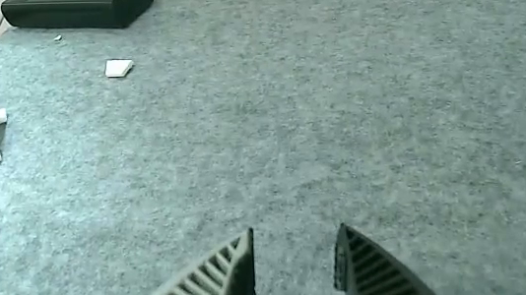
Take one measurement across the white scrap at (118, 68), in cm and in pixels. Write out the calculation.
Actual size ≈ 2.0 cm
Endpoints: (105, 68), (131, 68)
Apparent size = 131 − 105 = 26 px
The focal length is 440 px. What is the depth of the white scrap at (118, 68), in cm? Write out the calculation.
Distance = focal length × actual size ÷ apparent size = 440 × 2.0 ÷ 26 = 33.8 cm
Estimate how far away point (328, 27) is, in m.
0.340
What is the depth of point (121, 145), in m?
0.260
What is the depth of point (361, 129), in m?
0.248
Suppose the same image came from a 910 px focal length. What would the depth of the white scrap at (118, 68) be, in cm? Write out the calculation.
Distance = focal length × actual size ÷ apparent size = 910 × 2.0 ÷ 26 = 70.0 cm
